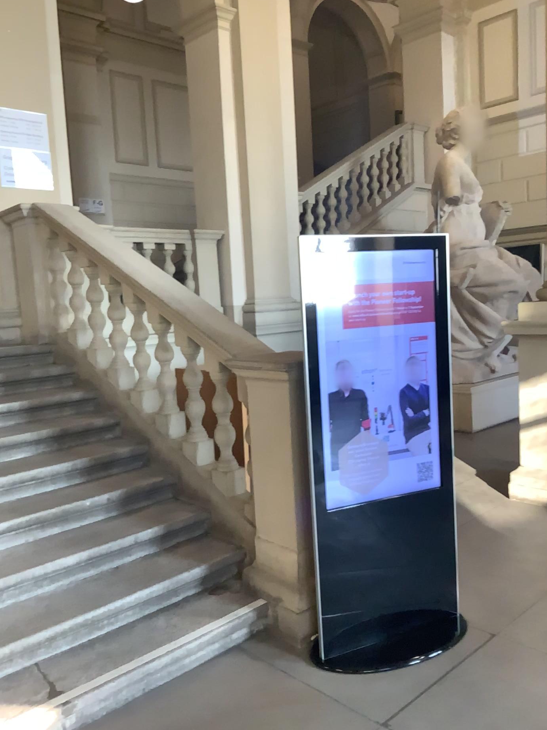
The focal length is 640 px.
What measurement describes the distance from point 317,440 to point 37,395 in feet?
7.62

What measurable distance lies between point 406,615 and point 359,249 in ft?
5.53

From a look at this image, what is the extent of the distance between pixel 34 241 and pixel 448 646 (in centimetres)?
404

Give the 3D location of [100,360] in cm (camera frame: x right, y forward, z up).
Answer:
(-120, 438, 3)

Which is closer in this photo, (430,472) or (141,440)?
(430,472)

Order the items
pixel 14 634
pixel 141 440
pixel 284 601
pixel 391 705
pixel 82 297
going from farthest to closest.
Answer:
pixel 82 297 > pixel 141 440 > pixel 284 601 > pixel 14 634 > pixel 391 705

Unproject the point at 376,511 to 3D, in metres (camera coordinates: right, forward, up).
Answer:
(0.47, 2.87, -0.66)

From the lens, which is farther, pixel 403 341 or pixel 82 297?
pixel 82 297

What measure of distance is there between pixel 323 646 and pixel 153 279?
7.36ft

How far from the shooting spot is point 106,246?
4147mm

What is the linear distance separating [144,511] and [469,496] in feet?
8.24

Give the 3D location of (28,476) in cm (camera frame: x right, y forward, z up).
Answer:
(-134, 348, -61)

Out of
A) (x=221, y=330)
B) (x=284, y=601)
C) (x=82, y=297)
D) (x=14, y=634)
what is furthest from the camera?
(x=82, y=297)

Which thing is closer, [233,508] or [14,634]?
[14,634]

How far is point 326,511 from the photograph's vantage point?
8.98ft

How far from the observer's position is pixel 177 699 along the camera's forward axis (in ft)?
8.25

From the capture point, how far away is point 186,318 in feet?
11.4

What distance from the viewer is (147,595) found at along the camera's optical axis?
9.64 feet

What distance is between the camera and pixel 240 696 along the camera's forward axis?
2.52 metres

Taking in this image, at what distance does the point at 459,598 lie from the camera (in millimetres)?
3228

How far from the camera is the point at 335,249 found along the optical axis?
270 centimetres

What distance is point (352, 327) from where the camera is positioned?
2.75 metres

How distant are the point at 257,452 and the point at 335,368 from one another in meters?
0.62
